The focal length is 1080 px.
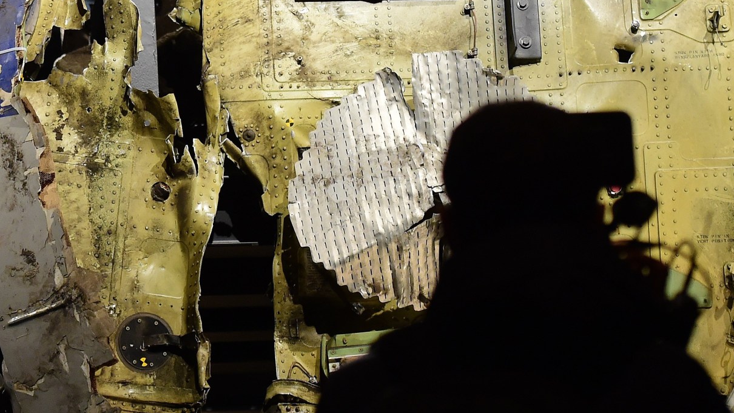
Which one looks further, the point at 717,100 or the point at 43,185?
the point at 717,100

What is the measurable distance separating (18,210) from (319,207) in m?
1.02

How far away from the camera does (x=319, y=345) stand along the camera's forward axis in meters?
3.87

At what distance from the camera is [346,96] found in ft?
12.7

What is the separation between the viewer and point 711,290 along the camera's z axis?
407cm

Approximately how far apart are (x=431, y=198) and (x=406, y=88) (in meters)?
0.42

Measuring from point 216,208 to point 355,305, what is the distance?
23.6 inches

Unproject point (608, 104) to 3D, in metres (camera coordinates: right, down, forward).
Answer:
(0.87, -0.38, 4.06)

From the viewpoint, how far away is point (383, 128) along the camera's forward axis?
379 cm

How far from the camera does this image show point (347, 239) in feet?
12.2

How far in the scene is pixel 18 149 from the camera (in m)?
3.51

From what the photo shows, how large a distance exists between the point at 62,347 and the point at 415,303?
1.20 metres

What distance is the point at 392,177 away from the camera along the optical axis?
3749mm

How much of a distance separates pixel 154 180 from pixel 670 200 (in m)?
1.86

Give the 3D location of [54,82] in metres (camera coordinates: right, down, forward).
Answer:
(-1.07, -0.42, 3.61)

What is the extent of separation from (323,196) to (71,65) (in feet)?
3.23

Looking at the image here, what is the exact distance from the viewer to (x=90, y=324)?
11.7ft

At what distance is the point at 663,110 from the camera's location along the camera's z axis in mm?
4112

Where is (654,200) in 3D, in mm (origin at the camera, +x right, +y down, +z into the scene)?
(1027, -24, 4021)
